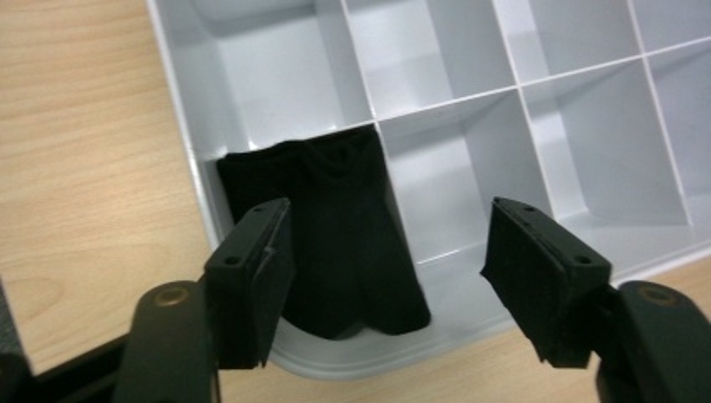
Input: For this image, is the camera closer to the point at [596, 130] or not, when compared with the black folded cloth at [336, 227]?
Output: No.
